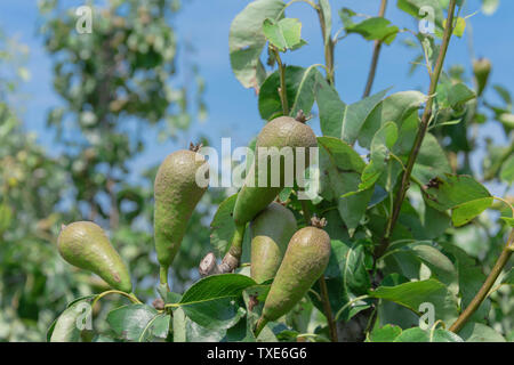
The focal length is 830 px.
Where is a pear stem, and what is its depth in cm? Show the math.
Pixel: (117, 292)
Edges: (96, 295), (141, 301)
Size in the image = √((141 − 96)² + (301 − 295)²) = 45 px
Physical size ≈ 3.4 cm
Distance from the camera = focal length × physical size ÷ size in the image = 830 × 3.4 ÷ 45 = 62.7 cm
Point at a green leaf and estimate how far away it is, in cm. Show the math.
Pixel: (343, 179)
Edges: (329, 137), (358, 225)
Size in the image = √((358 − 329)² + (225 − 137)²) = 93 px
Physical size ≈ 7.5 cm
Distance from the camera = focal length × physical size ÷ size in the image = 830 × 7.5 ÷ 93 = 66.9 cm
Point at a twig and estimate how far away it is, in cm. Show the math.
Pixel: (322, 285)
Edges: (303, 200), (335, 341)
Size in the image = √((335 − 303)² + (341 − 200)²) = 145 px
Physical size ≈ 11.3 cm
Distance from the camera = focal length × physical size ÷ size in the image = 830 × 11.3 ÷ 145 = 64.7 cm
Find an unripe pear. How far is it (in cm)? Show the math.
Pixel: (176, 200)
Edges: (161, 266), (191, 145)
Size in the image = √((191 − 161)² + (266 − 145)²) = 125 px
Physical size ≈ 9.0 cm
Distance from the camera = focal length × physical size ÷ size in the image = 830 × 9.0 ÷ 125 = 59.8 cm
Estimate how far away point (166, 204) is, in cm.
60.0
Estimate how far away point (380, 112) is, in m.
0.684
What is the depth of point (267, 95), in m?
0.689
